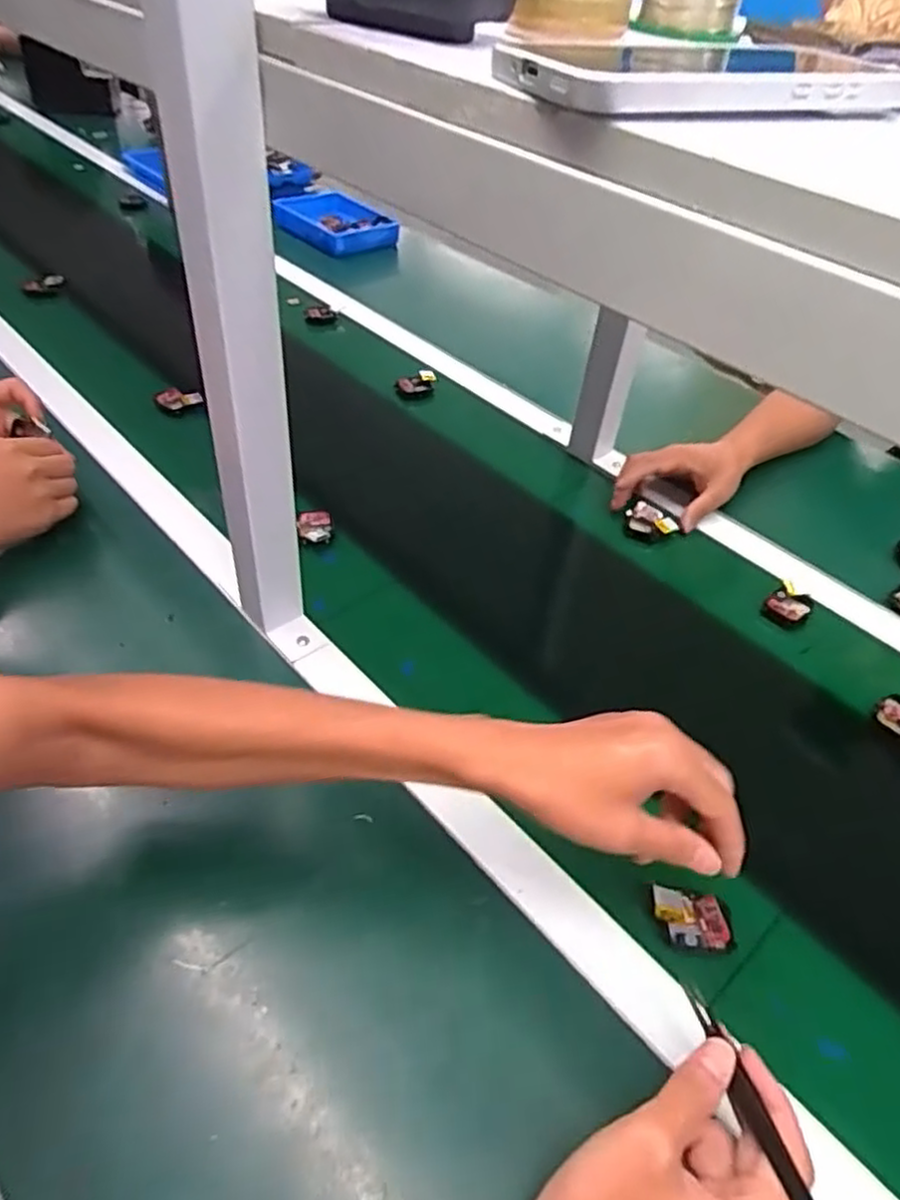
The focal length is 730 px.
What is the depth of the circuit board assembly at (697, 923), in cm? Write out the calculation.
Edges: (653, 914), (732, 927)
Actual span: about 5.2 cm
Apparent span = sqrt((732 - 653)^2 + (927 - 914)^2) = 80 px
Depth = focal length * actual span / apparent span = 730 * 5.2 / 80 = 47.5 cm
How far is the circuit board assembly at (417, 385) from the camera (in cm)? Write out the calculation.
Edges: (395, 393), (436, 377)
Actual span: about 5.7 cm
Apparent span = sqrt((436 - 395)^2 + (393 - 377)^2) = 44 px
Depth = focal length * actual span / apparent span = 730 * 5.7 / 44 = 94.6 cm
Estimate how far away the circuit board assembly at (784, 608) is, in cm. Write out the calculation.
Edges: (768, 595), (806, 621)
Actual span: about 4.5 cm
Apparent span = sqrt((806 - 768)^2 + (621 - 595)^2) = 46 px
Depth = focal length * actual span / apparent span = 730 * 4.5 / 46 = 71.4 cm
